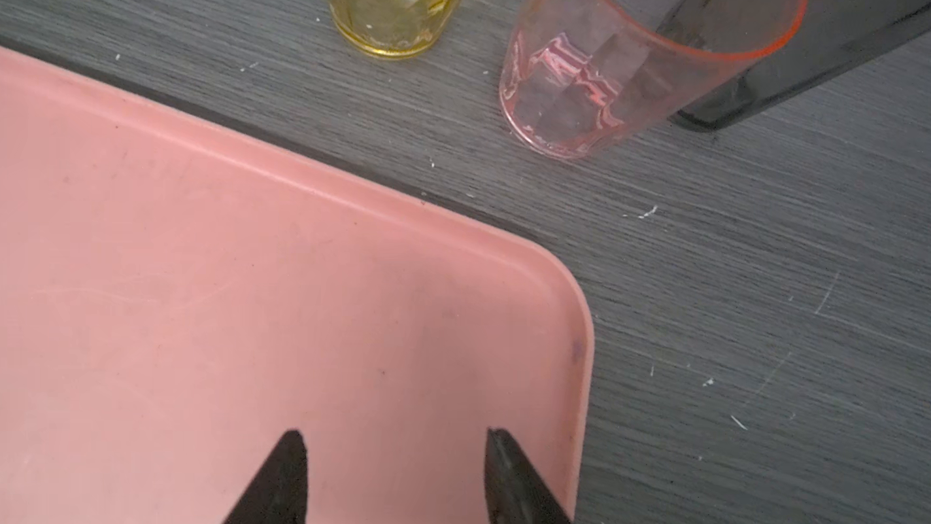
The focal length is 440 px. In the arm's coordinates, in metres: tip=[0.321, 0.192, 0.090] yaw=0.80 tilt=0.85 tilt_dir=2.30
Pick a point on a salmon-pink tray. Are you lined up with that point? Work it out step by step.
Salmon-pink tray: at (96, 289)
Where the gripper would land if it went straight down: (380, 423)
Gap right in the picture: about -0.108 m
Gap up in the picture: about 0.045 m
Picture right, in the arm's axes = (cos(yaw), sin(yaw)) = (cos(0.80), sin(0.80)) = (0.697, 0.717)
Picture up, in the arm's axes = (-sin(yaw), cos(yaw)) = (-0.717, 0.697)
Move = gap right * picture right + gap up * picture up = -0.108 * (0.697, 0.717) + 0.045 * (-0.717, 0.697) = (-0.108, -0.046) m
New position = tip + move = (0.321, 0.192) + (-0.108, -0.046) = (0.213, 0.146) m
Length of the move = sqrt((-0.108)^2 + (-0.046)^2) = 0.117 m
Lined up (within 0.02 m)? 0.117 >= 0.02, so no
